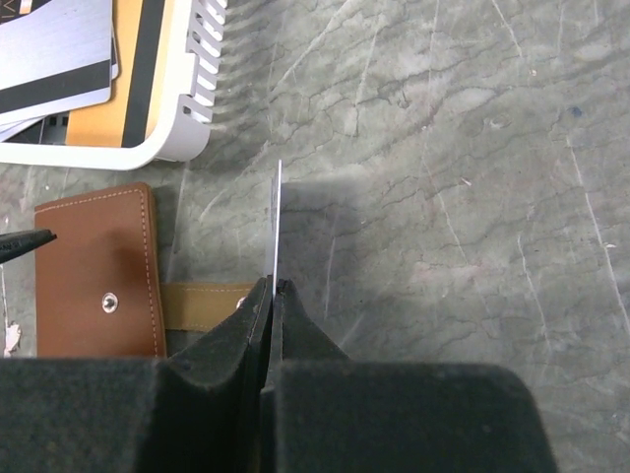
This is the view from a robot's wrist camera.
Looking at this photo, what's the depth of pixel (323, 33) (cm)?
roughly 17.3 cm
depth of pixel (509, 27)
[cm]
roughly 15.0 cm
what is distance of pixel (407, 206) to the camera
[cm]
roughly 16.0 cm
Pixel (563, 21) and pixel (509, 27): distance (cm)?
roughly 1.6 cm
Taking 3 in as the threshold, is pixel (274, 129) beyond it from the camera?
yes
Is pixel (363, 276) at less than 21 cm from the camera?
yes
